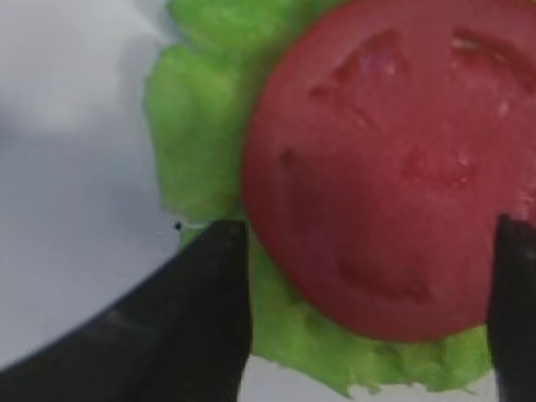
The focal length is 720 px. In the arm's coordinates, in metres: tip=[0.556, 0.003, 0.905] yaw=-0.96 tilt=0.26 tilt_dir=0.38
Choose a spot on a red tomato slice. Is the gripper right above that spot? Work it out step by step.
Red tomato slice: pixel (435, 107)
Where the gripper would land: (360, 219)
Offset right in the picture ≈ 0.016 m
Offset up in the picture ≈ 0.024 m
Picture right, in the arm's axes = (cos(yaw), sin(yaw)) = (cos(-0.96), sin(-0.96)) = (0.574, -0.819)
Picture up, in the arm's axes = (-sin(yaw), cos(yaw)) = (0.819, 0.574)
Move = offset right × picture right + offset up × picture up = 0.016 × (0.574, -0.819) + 0.024 × (0.819, 0.574) = (0.029, 0.001) m
New position = tip + move = (0.556, 0.003) + (0.029, 0.001) = (0.585, 0.004) m
Length of the move = √(0.029² + 0.001²) = 0.029 m
Lined up (within 0.02 m)? 0.029 ≥ 0.02, so no
